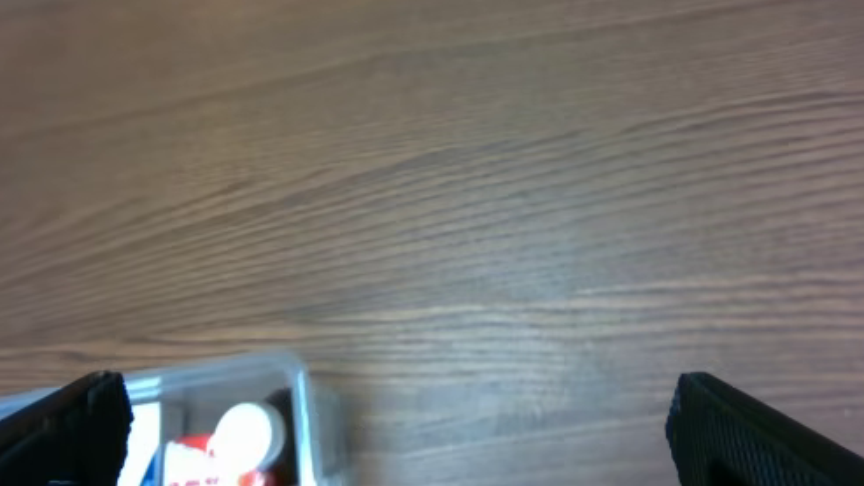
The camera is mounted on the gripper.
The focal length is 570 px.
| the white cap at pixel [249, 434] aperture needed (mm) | 35 |
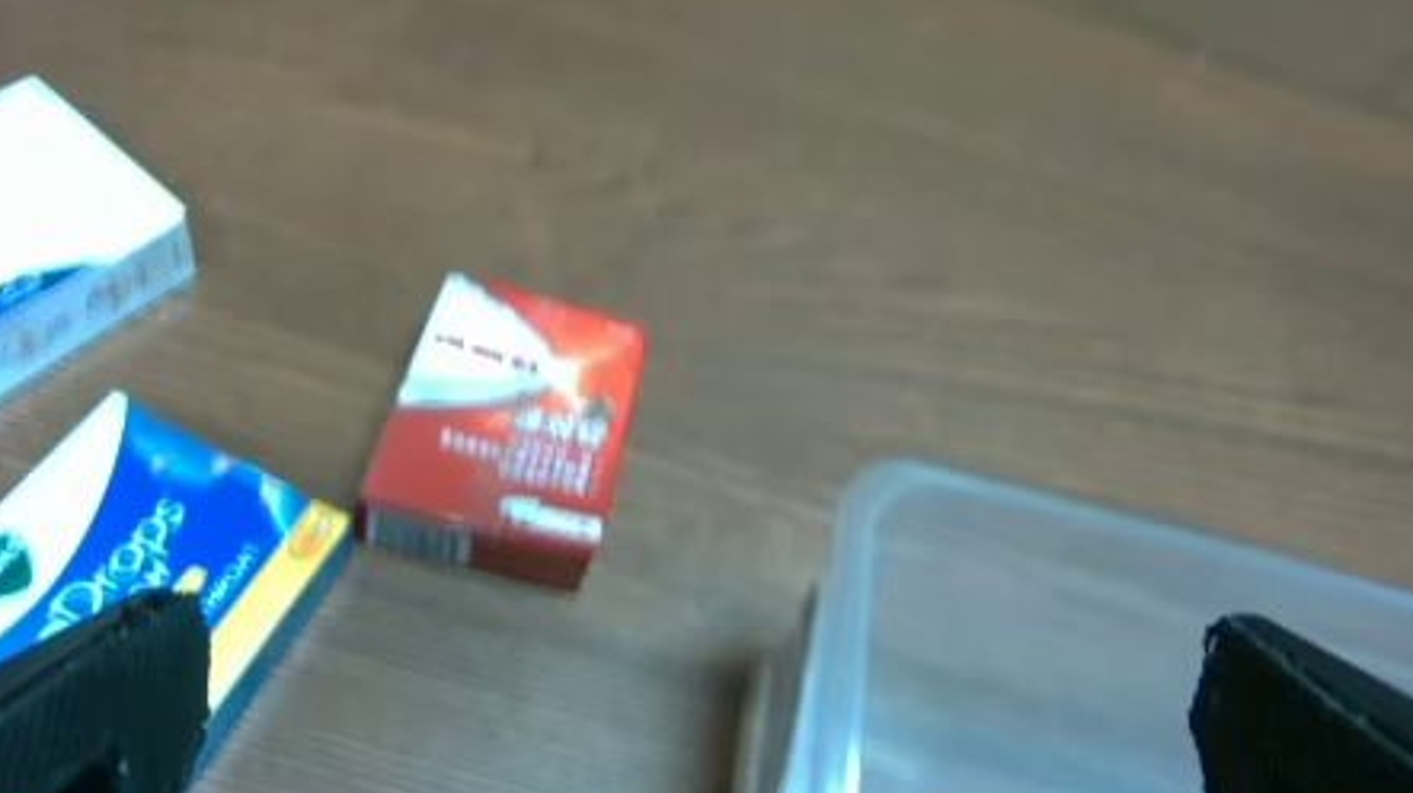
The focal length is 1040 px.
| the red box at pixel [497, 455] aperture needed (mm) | 69 |
